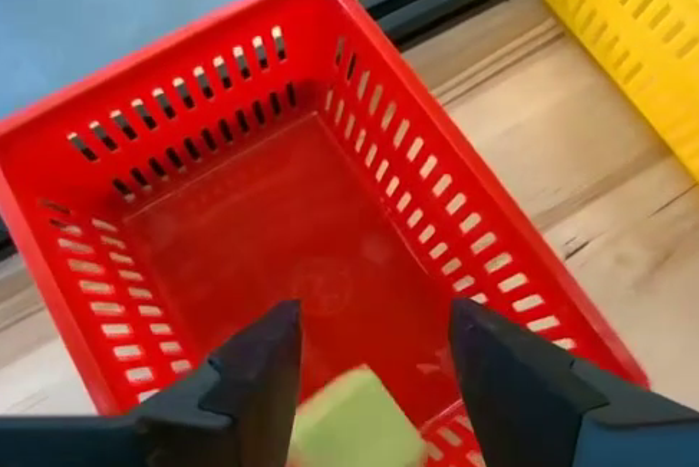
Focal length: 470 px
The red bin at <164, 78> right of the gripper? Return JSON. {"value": false}
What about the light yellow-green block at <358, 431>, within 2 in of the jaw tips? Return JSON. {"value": true}
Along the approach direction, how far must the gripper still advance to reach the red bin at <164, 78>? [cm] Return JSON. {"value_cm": 5.1}
